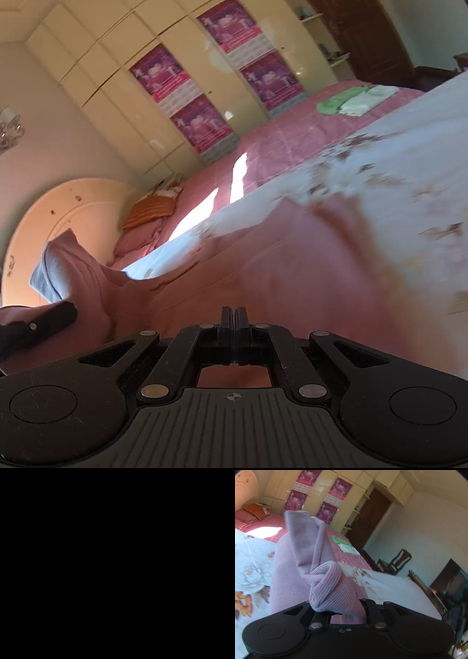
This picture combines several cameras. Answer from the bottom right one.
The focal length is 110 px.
1. I wonder if pixel (429, 518) is further away from the camera than pixel (387, 508).
no
2. Range to pixel (403, 545)?
2.44 metres
3. Which one's further back, pixel (384, 512) or pixel (391, 631)?
pixel (384, 512)
4. Compared with pixel (329, 629), is pixel (320, 491) closer to the camera?
no
